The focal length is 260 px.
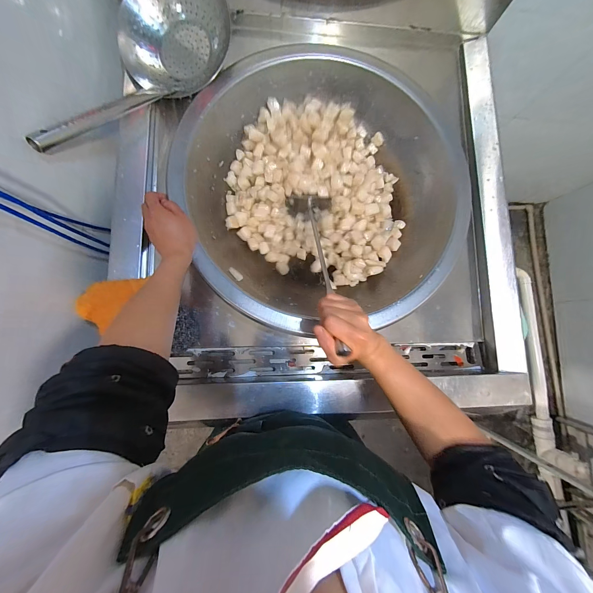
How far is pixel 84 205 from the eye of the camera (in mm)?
488

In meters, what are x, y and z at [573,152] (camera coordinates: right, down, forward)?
(1.257, -0.655, 1.198)

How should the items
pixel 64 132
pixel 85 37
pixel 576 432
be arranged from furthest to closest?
pixel 576 432 > pixel 85 37 > pixel 64 132

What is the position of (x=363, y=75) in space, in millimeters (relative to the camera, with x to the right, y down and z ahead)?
(144, -477, 569)

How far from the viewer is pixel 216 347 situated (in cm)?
51.8

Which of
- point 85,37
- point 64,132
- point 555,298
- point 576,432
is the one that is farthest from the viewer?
point 555,298

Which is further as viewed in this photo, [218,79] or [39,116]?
[218,79]

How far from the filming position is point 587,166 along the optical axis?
1355mm

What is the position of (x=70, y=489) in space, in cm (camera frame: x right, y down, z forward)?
(-15.3, 13.1, 17.9)

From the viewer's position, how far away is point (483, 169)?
1.917 feet

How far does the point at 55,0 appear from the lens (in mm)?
415

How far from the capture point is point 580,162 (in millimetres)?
1389

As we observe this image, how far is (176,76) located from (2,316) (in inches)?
21.61

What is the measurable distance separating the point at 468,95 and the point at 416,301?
0.534 metres

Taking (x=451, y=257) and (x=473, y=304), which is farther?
(x=473, y=304)

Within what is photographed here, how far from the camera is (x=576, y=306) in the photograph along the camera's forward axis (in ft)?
4.665

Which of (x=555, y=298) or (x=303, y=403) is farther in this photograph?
(x=555, y=298)

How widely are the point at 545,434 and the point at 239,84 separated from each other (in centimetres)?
186.5

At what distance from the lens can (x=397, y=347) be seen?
0.553m

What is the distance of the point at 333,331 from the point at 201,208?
365mm

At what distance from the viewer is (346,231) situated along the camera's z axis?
0.627 meters

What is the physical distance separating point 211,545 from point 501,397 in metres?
0.555

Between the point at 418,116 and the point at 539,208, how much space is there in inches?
63.67
